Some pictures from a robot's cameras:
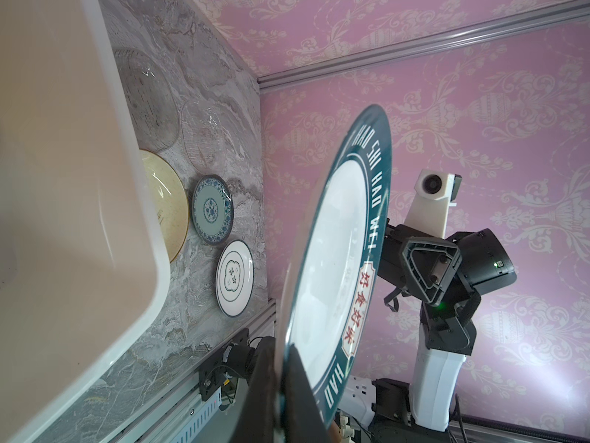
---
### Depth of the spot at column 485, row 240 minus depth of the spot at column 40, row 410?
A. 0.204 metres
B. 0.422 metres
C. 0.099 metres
A.

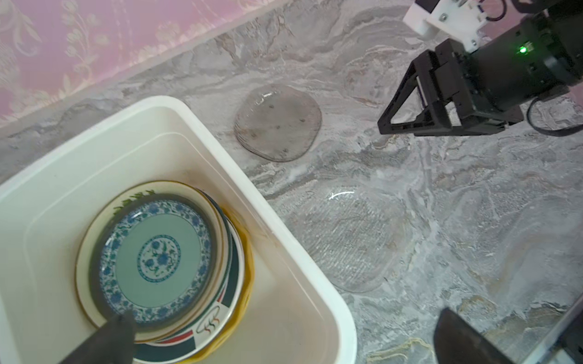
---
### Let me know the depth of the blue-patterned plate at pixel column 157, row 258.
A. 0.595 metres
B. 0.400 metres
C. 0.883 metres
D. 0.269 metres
B.

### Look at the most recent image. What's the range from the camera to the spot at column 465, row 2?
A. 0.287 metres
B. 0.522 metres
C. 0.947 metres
A.

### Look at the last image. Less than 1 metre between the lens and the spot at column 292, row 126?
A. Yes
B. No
A.

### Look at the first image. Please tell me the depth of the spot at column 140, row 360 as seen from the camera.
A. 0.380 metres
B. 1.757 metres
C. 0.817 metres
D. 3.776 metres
A.

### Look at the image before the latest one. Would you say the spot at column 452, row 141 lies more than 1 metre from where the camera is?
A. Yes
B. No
B.

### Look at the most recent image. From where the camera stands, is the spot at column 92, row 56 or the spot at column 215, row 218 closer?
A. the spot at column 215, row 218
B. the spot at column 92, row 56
A.

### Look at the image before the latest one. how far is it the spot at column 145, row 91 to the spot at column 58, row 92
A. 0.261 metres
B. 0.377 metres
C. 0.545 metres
A.

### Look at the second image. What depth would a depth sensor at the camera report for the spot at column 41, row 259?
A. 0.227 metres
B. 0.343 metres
B.

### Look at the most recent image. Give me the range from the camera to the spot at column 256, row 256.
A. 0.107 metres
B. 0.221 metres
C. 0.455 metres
C.

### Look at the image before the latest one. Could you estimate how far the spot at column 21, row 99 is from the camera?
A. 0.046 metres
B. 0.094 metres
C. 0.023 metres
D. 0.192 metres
D.

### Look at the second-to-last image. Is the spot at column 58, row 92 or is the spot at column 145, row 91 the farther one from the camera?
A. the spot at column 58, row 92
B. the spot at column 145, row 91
B.

